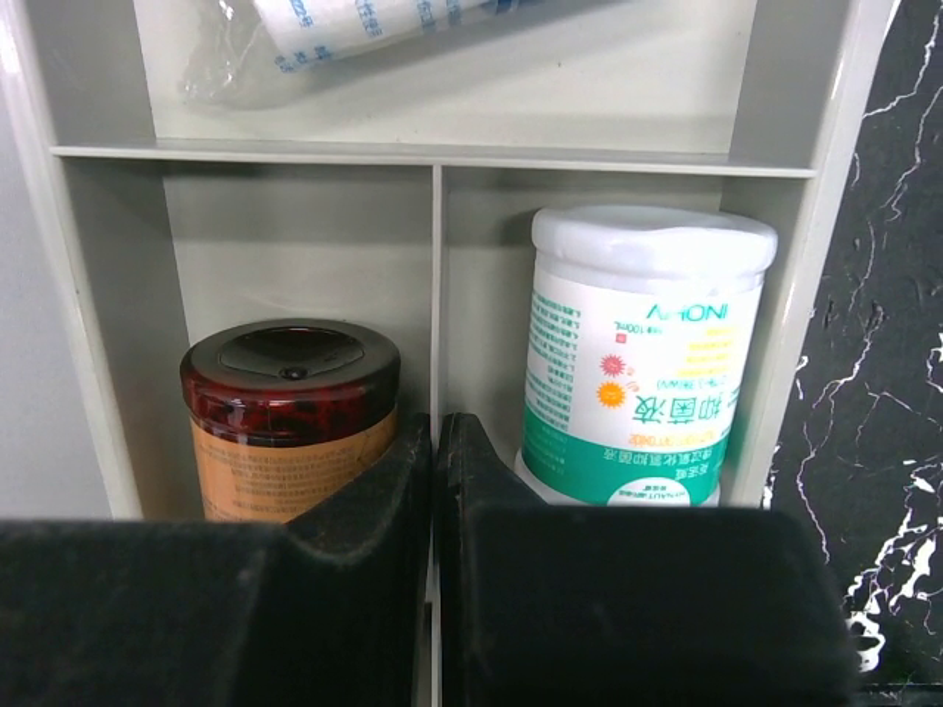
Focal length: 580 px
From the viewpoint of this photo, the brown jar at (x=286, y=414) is 4.3 in away.
